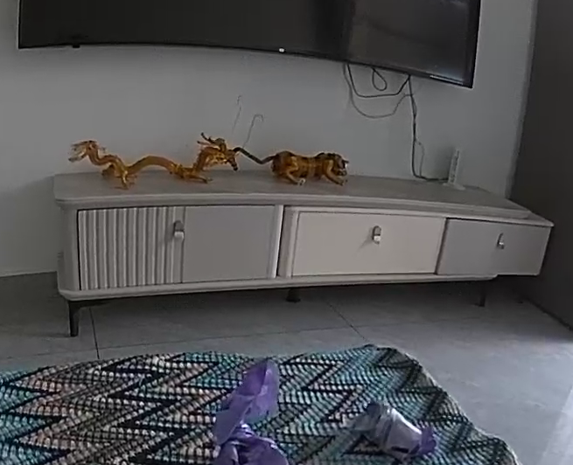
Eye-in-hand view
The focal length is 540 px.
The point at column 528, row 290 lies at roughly 7.2ft from the camera.
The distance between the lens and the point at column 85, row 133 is 5.1ft.
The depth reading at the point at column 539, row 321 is 6.6ft.
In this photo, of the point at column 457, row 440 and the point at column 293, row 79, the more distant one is the point at column 293, row 79.
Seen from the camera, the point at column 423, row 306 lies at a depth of 6.4ft.
